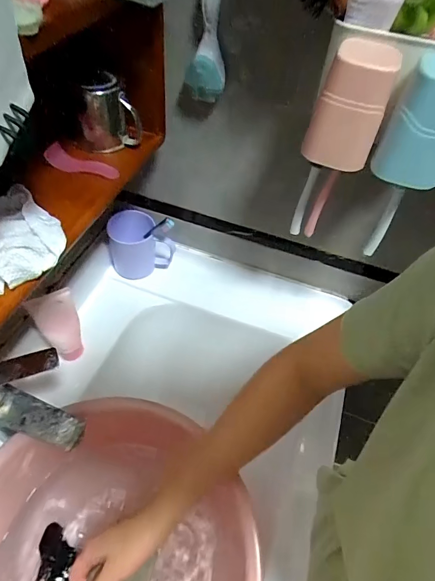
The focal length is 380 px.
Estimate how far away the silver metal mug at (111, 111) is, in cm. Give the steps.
Edge pixels: (106, 70), (106, 153)
Real span ~ 10.6 cm
Span in pixels = 153 - 70 = 83 px
Distance from the camera = focal length * real span / span in pixels = 380 * 10.6 / 83 = 48.5 cm
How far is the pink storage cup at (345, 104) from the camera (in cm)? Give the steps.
Edge pixels: (374, 40), (328, 168)
Real span ~ 12.6 cm
Span in pixels = sqrt((374 - 328)**2 + (168 - 40)**2) = 136 px
Distance from the camera = focal length * real span / span in pixels = 380 * 12.6 / 136 = 35.2 cm
